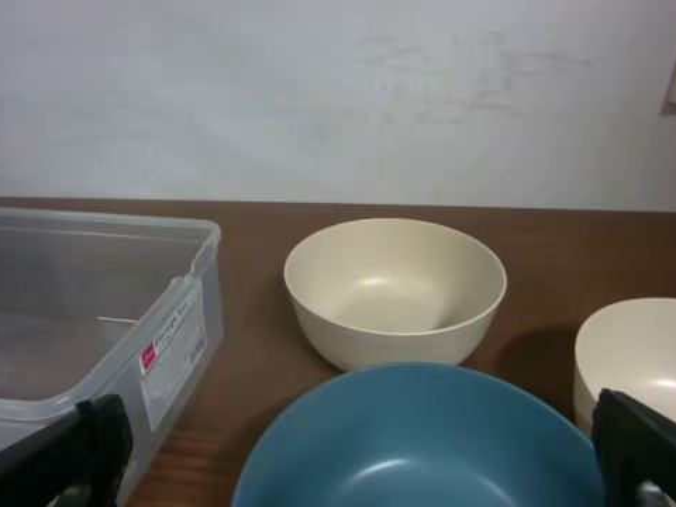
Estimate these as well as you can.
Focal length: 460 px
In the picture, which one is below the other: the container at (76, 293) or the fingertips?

the fingertips

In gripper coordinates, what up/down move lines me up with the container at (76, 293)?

down: 123 millimeters

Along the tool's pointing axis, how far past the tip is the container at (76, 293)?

approximately 266 millimeters

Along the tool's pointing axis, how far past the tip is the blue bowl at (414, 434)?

approximately 124 millimeters

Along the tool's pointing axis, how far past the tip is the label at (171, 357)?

approximately 155 millimeters

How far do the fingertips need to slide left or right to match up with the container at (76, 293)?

left: 236 millimeters

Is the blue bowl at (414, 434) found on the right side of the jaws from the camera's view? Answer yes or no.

yes

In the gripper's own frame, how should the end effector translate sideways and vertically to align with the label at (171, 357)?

left: 110 millimeters, down: 104 millimeters

